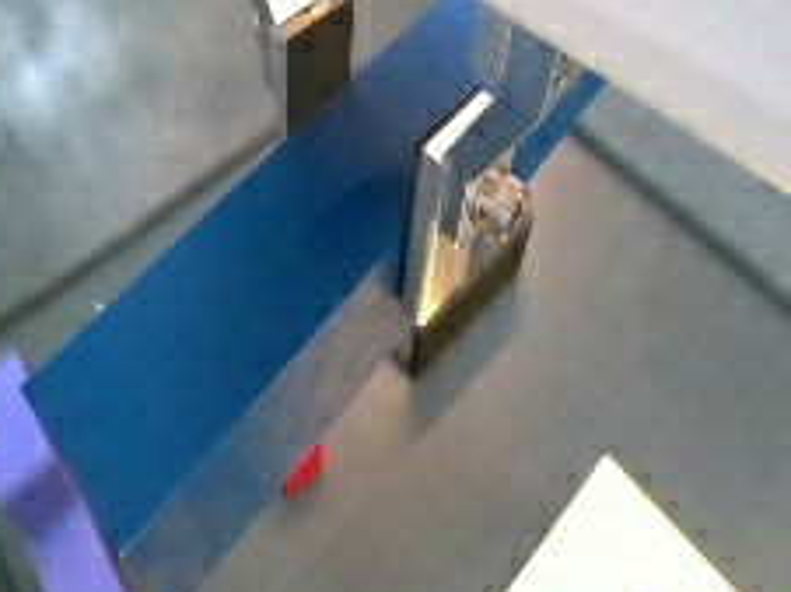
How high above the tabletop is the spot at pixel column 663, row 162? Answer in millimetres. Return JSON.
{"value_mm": 18}

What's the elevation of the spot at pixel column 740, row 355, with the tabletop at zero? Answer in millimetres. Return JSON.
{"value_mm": 0}

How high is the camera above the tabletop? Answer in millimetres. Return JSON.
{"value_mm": 344}

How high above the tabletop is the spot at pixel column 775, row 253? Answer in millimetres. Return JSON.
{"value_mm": 18}

